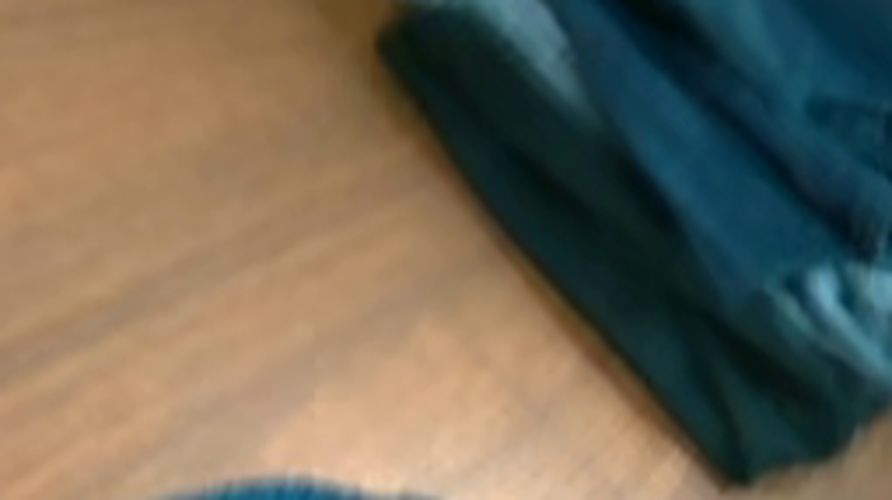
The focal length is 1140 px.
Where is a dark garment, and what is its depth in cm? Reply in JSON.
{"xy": [771, 410], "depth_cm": 40.6}
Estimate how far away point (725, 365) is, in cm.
41.2
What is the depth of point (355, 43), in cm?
49.3
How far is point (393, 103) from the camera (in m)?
0.474
